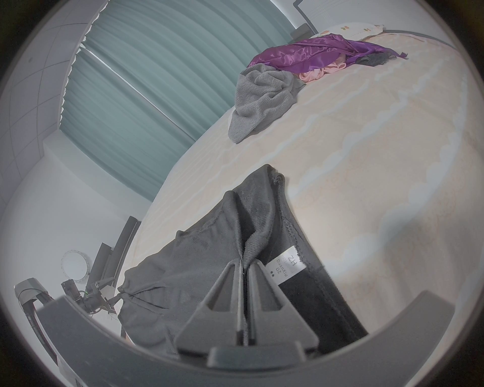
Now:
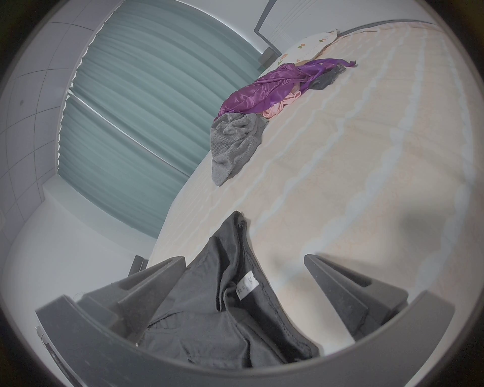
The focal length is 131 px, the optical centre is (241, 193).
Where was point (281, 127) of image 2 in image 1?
[325, 89]
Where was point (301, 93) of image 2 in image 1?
[346, 65]
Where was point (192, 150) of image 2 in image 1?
[203, 114]
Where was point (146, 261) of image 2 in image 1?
[139, 222]
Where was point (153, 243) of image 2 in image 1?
[149, 205]
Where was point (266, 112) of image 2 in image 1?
[303, 75]
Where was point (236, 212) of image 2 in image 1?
[268, 166]
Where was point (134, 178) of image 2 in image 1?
[138, 136]
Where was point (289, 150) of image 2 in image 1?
[341, 107]
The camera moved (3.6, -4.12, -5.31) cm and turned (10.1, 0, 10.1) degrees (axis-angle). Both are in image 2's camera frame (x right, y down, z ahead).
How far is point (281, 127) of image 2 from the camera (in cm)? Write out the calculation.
In image 1: (325, 89)
Lens distortion: too large to triangulate
Estimated depth ≈ 26.9 cm
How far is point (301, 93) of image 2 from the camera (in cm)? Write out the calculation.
In image 1: (346, 65)
Lens distortion: too large to triangulate
Estimated depth ≈ 28.6 cm
